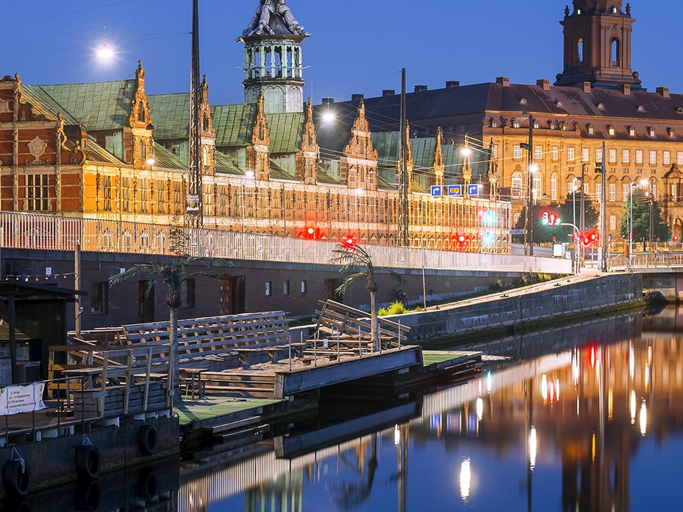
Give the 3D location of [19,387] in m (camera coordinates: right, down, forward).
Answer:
(-6.61, 2.70, 27.55)

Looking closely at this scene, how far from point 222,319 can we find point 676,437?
1466 centimetres

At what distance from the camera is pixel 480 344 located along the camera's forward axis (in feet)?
233

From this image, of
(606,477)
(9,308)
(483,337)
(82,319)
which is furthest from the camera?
(483,337)

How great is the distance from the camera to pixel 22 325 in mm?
31150

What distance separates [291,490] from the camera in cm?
3139

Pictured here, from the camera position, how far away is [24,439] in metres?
27.1

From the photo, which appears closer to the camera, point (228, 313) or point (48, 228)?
point (48, 228)

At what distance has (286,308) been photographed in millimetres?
62569

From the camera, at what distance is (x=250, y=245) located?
59470 millimetres

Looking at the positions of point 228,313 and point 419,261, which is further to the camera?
point 419,261

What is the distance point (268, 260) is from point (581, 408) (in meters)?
17.3

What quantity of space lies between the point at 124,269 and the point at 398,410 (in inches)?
461

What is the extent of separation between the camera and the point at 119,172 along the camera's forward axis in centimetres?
7587

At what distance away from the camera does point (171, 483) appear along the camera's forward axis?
3052cm

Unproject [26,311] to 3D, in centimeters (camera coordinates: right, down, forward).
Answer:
(-730, 130, 3116)

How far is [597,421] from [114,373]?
18711 mm

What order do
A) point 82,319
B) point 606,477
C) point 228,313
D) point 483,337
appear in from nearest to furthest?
point 606,477 → point 82,319 → point 228,313 → point 483,337

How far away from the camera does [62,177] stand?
7249cm

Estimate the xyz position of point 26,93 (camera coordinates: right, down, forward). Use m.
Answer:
(-17.79, -9.23, 75.86)

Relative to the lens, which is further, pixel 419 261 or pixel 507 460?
pixel 419 261

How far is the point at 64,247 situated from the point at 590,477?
21626 mm

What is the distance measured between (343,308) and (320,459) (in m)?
17.5
